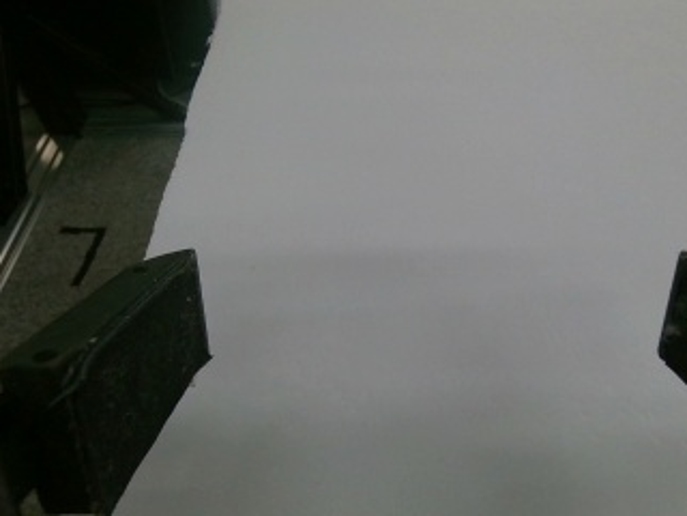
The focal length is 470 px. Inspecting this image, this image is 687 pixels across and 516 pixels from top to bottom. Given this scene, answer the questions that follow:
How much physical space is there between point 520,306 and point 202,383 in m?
0.117

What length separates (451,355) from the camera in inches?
6.32

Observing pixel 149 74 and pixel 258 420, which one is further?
pixel 149 74

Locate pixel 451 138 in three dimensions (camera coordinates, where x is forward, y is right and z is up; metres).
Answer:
(0.241, 0.057, 0.063)

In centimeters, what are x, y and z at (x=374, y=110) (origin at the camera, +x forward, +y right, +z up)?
(25.9, 1.8, 8.2)

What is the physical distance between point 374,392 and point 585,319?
8.3 cm

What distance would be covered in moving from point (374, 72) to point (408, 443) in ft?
0.728

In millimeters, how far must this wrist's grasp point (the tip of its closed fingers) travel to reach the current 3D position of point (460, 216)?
101

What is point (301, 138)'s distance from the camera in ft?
0.803

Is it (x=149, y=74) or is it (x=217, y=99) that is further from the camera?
(x=149, y=74)

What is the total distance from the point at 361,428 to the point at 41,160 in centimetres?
114.6

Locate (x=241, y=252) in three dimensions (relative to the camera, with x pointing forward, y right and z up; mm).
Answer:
(197, -41, 2)

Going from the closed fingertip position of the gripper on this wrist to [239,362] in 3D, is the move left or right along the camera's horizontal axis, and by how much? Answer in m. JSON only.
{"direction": "left", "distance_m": 0.055}

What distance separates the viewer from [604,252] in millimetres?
186

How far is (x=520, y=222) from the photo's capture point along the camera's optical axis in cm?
20.0

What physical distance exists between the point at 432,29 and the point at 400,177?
0.156 m

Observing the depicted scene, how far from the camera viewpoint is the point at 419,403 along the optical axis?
0.496 feet

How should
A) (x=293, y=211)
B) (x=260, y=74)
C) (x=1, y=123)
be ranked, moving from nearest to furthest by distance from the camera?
(x=293, y=211) → (x=260, y=74) → (x=1, y=123)

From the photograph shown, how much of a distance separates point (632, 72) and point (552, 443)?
0.251m

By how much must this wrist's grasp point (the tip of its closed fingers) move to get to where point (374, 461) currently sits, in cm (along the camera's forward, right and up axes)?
(3.1, -1.0, -6.0)

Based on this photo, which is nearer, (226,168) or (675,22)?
(226,168)

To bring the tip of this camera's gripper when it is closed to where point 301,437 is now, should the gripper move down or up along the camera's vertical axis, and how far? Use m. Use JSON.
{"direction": "down", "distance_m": 0.054}

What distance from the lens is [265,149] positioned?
241 millimetres

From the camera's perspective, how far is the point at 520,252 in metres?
0.189

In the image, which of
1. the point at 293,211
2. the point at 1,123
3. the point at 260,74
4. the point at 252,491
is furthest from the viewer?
the point at 1,123

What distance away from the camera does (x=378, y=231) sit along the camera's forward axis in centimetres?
20.0

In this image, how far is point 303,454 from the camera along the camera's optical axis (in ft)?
0.471
